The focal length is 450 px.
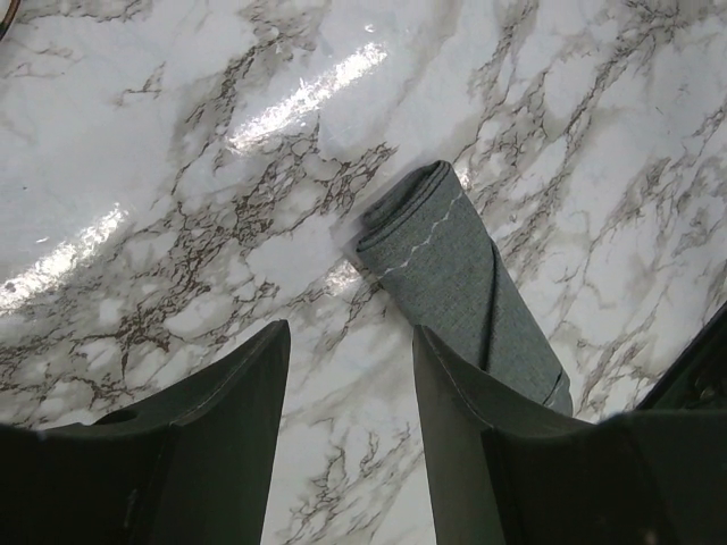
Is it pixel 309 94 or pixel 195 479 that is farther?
pixel 309 94

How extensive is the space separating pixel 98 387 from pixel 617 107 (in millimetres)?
453

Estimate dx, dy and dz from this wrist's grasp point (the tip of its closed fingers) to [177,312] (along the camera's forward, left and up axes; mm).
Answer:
(111, 104, -2)

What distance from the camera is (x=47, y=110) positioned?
0.720 ft

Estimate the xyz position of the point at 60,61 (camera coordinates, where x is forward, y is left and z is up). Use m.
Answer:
(0.219, 0.152, 0.108)

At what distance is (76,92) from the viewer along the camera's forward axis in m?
0.22

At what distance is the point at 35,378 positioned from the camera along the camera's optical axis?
23.4 cm

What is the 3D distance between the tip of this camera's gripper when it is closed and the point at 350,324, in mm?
161

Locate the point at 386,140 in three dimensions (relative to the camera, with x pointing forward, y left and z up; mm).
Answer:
(300, -14, 93)

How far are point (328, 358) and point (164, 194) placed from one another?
5.77 inches

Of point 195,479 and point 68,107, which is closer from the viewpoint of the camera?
point 195,479

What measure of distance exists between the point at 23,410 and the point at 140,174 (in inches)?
5.53

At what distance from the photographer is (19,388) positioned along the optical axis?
232 mm

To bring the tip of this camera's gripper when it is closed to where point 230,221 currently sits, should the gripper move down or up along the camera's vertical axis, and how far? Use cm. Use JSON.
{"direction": "up", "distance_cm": 5.2}

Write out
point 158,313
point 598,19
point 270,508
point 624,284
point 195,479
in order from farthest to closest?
point 624,284, point 598,19, point 270,508, point 158,313, point 195,479

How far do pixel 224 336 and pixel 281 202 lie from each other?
0.295 ft

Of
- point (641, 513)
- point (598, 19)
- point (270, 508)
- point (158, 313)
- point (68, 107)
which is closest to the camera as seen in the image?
point (641, 513)

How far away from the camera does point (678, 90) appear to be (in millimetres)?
423

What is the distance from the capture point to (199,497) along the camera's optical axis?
0.238ft

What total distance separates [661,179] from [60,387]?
20.47 inches

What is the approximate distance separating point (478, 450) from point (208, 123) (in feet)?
0.80

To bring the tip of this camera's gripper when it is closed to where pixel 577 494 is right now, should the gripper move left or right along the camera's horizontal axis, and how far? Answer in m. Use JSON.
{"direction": "right", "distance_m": 0.025}

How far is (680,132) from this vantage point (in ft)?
1.43

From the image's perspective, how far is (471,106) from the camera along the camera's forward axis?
32.6 cm

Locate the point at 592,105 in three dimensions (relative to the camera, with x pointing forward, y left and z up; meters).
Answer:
(0.378, -0.193, 0.148)

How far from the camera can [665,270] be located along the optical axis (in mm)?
458
